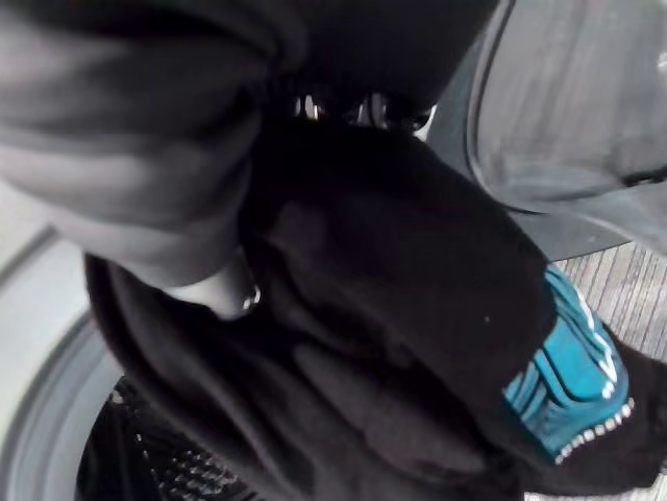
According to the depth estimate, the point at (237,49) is 5.4 centimetres from the camera.
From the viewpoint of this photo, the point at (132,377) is 9.3 centimetres away.
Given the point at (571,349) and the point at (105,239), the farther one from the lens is the point at (571,349).
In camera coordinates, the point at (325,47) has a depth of 8.1 centimetres.
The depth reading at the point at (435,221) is 9.5 centimetres.
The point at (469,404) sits 9.1 centimetres from the camera.
